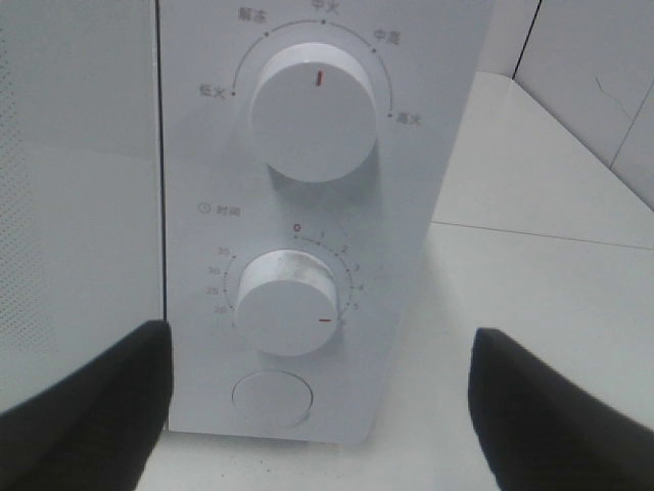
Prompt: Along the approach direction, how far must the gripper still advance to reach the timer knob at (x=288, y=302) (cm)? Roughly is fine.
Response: 5 centimetres

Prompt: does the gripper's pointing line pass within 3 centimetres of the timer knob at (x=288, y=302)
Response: yep

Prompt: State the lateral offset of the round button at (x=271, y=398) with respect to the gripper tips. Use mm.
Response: 23 millimetres to the left

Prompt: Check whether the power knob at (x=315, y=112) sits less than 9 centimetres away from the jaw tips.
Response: yep

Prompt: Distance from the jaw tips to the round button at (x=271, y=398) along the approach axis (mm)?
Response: 79 millimetres

